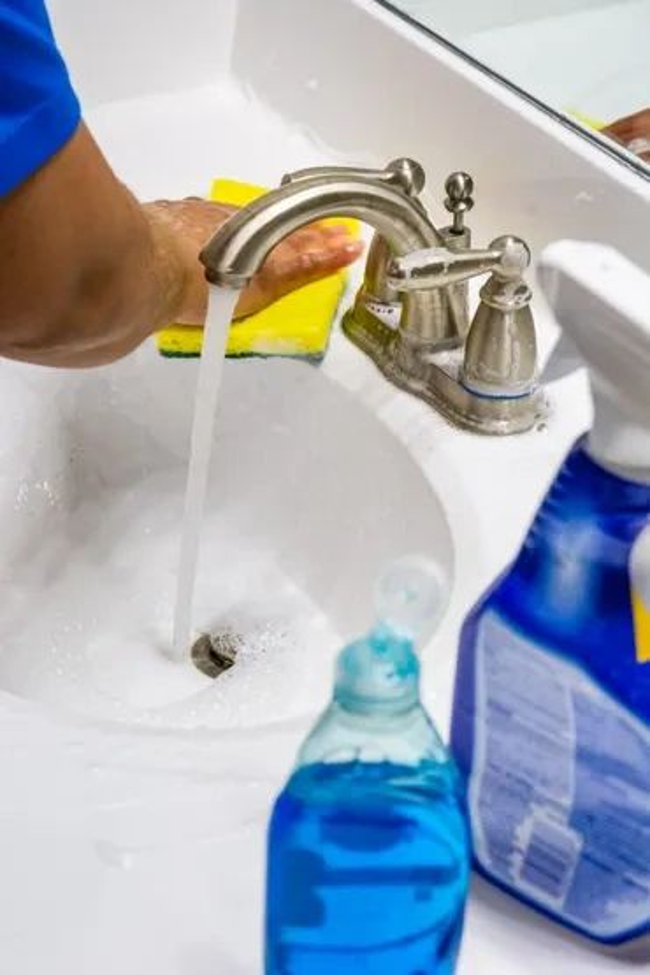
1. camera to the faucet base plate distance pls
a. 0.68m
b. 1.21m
b
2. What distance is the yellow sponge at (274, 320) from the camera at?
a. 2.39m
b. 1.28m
b
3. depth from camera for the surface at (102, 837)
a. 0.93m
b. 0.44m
a
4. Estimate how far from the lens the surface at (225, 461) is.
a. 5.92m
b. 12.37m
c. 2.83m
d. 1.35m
d
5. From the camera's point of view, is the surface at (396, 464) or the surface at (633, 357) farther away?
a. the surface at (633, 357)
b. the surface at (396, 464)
b
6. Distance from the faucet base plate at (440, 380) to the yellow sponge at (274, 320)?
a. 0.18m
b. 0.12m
b
